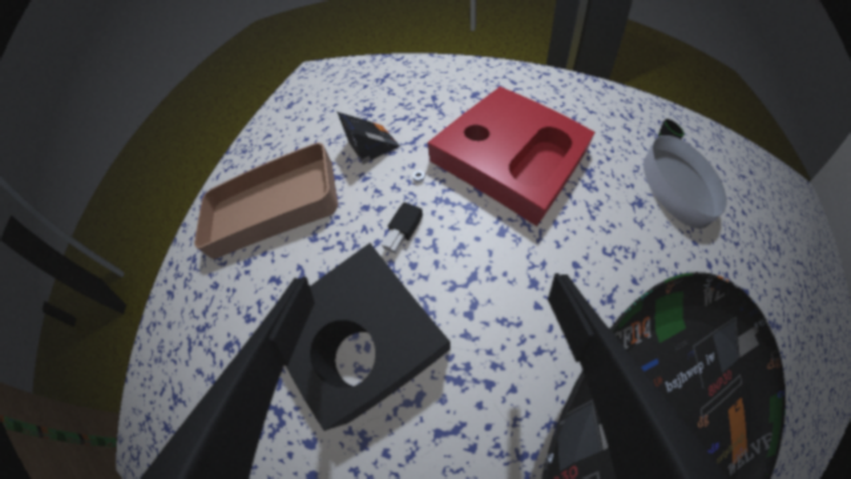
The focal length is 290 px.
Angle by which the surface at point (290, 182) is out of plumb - 90°
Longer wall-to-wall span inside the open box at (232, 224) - 14.9cm
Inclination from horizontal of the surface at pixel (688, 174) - 1°
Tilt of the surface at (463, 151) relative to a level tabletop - 1°
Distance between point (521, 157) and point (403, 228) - 12.7cm
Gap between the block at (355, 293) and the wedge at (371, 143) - 11.2cm
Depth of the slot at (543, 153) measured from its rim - 2.1cm
